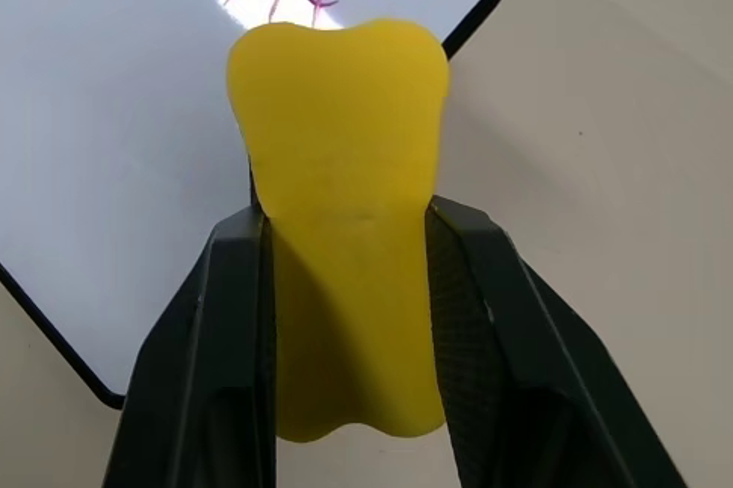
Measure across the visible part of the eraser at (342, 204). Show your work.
True span ≈ 6.4 cm
Edge pixels: (337, 29), (349, 423)
Span in pixels = √((349 - 337)² + (423 - 29)²) = 394 px
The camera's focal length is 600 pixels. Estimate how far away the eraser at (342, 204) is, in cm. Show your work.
Distance from the camera = focal length · true span / span in pixels = 600 · 6.4 / 394 = 9.7 cm
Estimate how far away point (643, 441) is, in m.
0.060
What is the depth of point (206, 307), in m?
0.069
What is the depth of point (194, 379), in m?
0.062
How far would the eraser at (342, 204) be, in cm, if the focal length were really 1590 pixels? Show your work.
Distance from the camera = focal length · true span / span in pixels = 1590 · 6.4 / 394 = 25.8 cm
